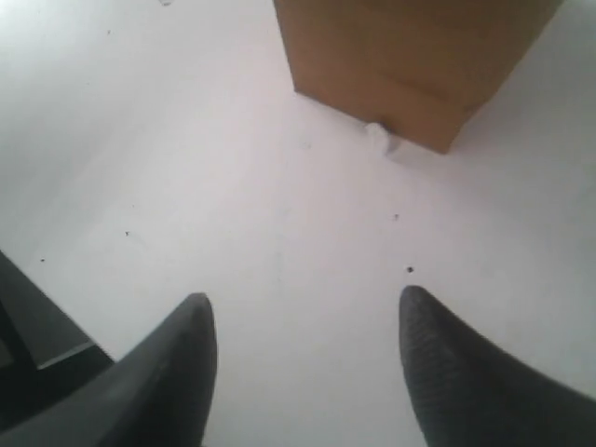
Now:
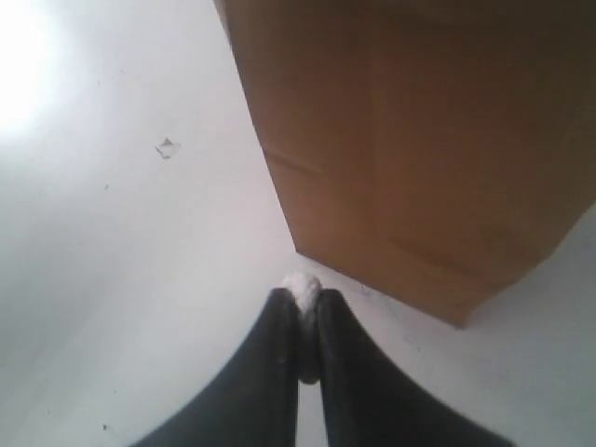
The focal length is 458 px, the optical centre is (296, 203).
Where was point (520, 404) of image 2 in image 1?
[492, 214]
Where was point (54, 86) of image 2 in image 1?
out of view
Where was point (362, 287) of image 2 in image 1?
[357, 122]
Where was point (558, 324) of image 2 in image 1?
[534, 149]
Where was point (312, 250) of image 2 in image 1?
[311, 85]
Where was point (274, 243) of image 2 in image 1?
[274, 85]
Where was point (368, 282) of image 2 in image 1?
[363, 116]
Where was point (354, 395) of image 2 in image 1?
on the gripper
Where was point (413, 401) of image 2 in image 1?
on the gripper
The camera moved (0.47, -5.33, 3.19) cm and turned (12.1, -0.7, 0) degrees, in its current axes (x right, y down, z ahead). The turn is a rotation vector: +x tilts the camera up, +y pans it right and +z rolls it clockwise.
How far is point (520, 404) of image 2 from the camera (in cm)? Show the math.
Match in image 1: (492, 214)
Lens distortion: small
With the camera's turn undone = (492, 214) rotated by (-12.1, 0.7, 0) degrees = (504, 313)
Disparity in y = 313 − 404 = -91 px
Pixels from centre = 313 − 203 = 110 px
Depth = (focal length × move down − pixels from centre × move ahead) ÷ disparity = (458 × (-5.33) − 110 × 3.19) ÷ (-91) = (-2441.14 − 350.9) ÷ (-91) = -2792.04 ÷ (-91) = 30.7 cm
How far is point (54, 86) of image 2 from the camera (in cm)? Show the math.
Match in image 1: out of view, so can't triangulate
Depth by eye ≈ 55.8 cm
